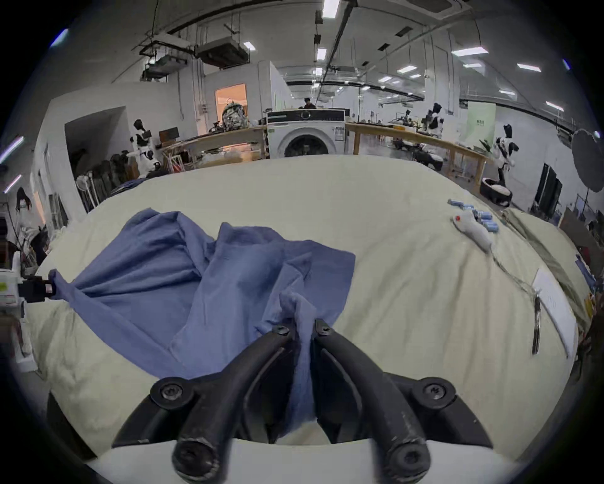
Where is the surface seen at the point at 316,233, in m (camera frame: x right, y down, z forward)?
(0.024, -0.014, 0.298)

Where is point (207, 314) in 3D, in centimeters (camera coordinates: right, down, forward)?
(-8.3, 6.3, 13.4)

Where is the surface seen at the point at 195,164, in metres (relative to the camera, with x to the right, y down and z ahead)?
(-1.122, -0.810, 1.552)

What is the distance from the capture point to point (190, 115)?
3.974m

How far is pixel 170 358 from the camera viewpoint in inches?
5.20

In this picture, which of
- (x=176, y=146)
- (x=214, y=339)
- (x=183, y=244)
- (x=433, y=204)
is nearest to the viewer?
(x=214, y=339)

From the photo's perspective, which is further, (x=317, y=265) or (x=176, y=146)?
(x=176, y=146)

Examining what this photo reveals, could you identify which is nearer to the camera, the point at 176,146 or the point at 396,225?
the point at 396,225

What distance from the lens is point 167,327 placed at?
0.143m

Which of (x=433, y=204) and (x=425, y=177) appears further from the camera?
(x=425, y=177)

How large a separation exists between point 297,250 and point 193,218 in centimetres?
27.2

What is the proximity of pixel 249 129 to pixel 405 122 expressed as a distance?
599.8cm

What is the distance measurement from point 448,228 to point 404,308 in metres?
0.253

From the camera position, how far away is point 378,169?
0.627 metres

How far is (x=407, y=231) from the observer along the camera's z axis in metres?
0.294

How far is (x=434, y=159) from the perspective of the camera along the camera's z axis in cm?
286.2

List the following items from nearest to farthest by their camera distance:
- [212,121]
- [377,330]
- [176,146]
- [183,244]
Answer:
[377,330] < [183,244] < [176,146] < [212,121]

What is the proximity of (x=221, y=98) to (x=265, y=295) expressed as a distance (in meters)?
7.062

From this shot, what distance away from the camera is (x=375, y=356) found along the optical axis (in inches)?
5.55

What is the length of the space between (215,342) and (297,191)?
0.389 m

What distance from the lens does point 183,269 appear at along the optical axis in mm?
230

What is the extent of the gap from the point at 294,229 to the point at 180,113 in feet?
22.121

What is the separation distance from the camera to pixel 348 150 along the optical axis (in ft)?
4.291
